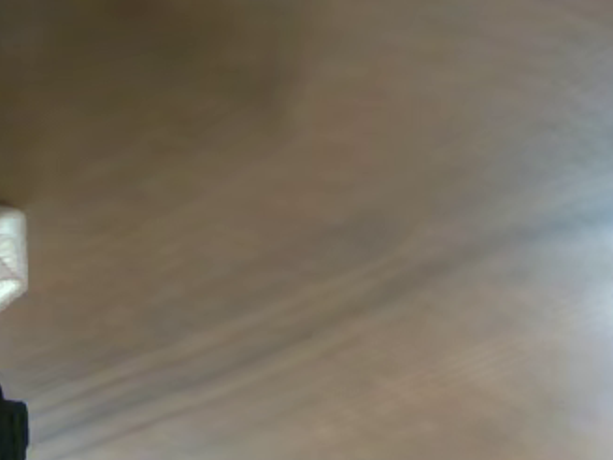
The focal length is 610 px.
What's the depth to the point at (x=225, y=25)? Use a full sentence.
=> The camera is separated from the point at (x=225, y=25) by 17.8 centimeters.
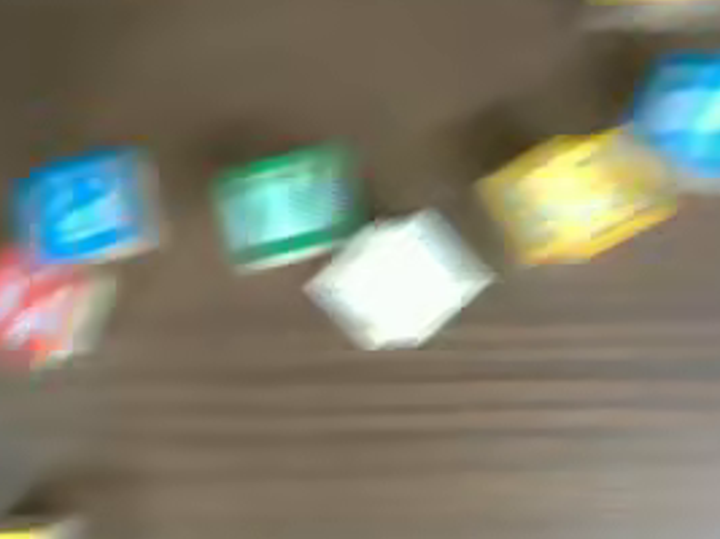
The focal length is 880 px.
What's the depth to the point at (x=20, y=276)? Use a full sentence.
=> The camera is separated from the point at (x=20, y=276) by 26.9 centimeters.
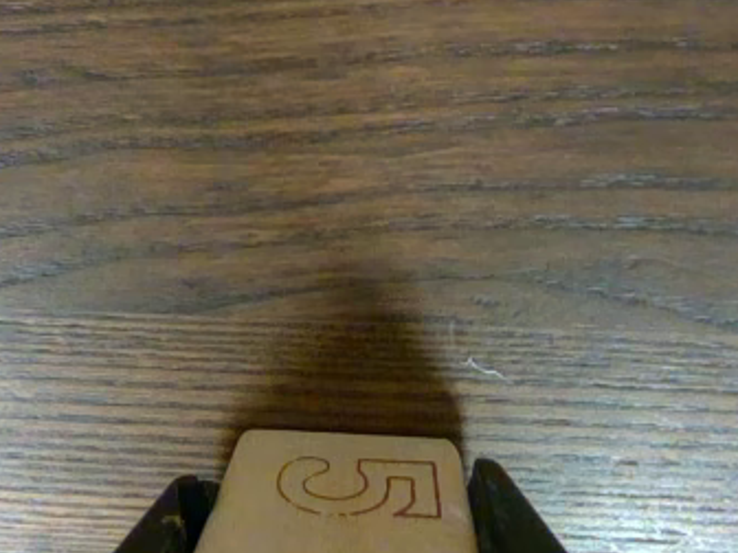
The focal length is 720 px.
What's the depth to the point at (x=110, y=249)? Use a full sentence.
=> The camera is separated from the point at (x=110, y=249) by 9.5 centimeters.
